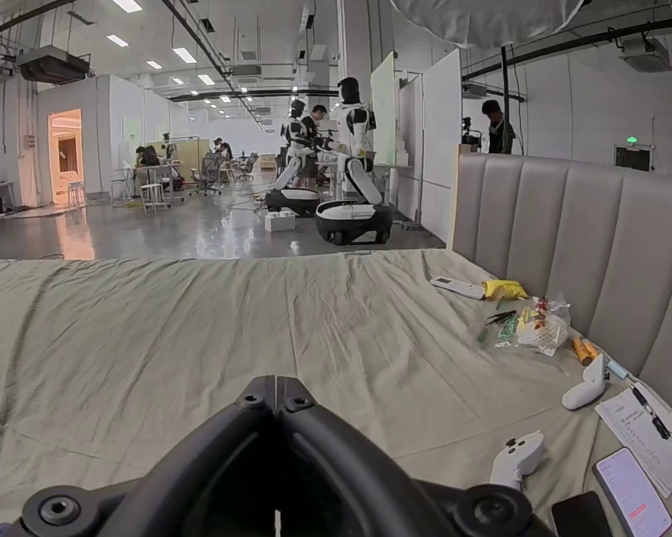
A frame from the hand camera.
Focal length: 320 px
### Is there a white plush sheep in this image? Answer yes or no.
No

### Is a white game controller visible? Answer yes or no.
Yes

